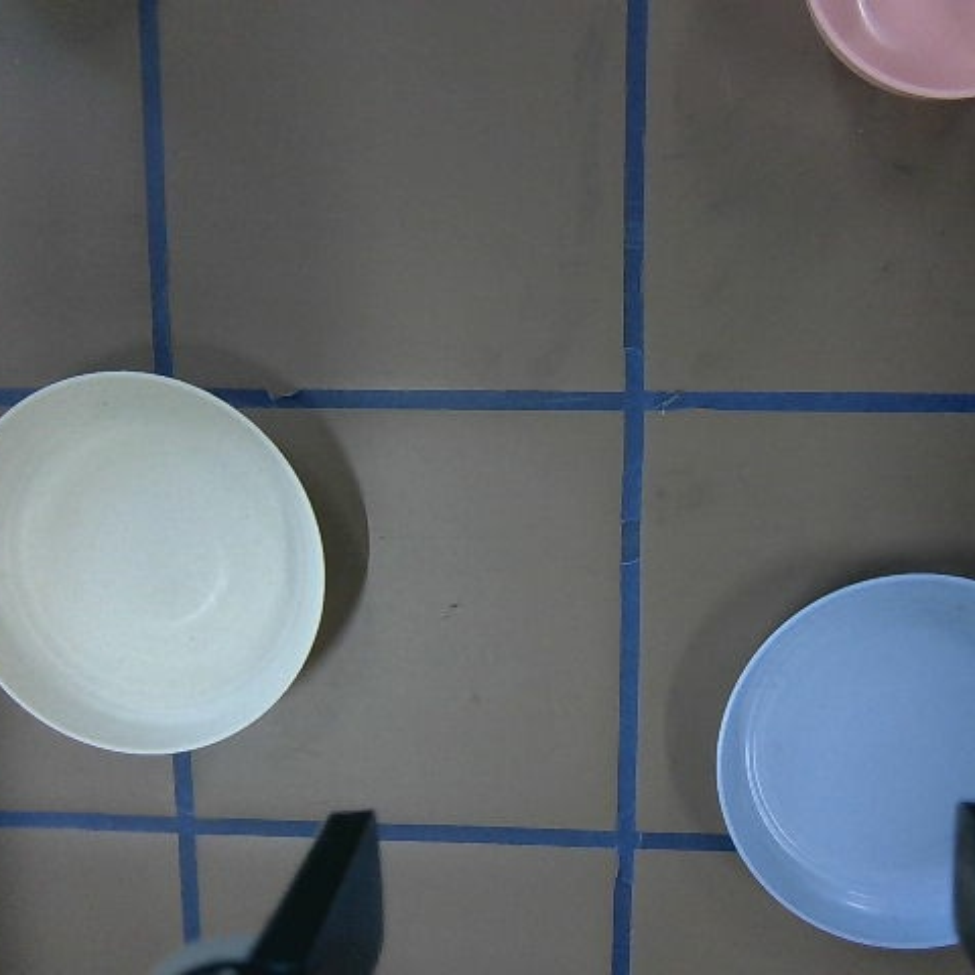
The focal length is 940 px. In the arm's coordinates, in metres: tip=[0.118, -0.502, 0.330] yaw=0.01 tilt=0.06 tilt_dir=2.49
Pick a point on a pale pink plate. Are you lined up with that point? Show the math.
Pale pink plate: pixel (933, 49)
Where the gripper would land: (647, 549)
Error right in the picture ~ 0.140 m
Error up in the picture ~ 0.241 m
Picture right, in the arm's axes = (cos(yaw), sin(yaw)) = (cos(0.01), sin(0.01)) = (1.000, 0.010)
Picture up, in the arm's axes = (-sin(yaw), cos(yaw)) = (-0.010, 1.000)
Move = error right * picture right + error up * picture up = 0.140 * (1.000, 0.010) + 0.241 * (-0.010, 1.000) = (0.138, 0.242) m
Goal = tip + move = (0.118, -0.502) + (0.138, 0.242) = (0.256, -0.260) m
Length of the move = sqrt(0.138**2 + 0.242**2) = 0.279 m
Lined up (within 0.02 m)? 0.279 >= 0.02, so no
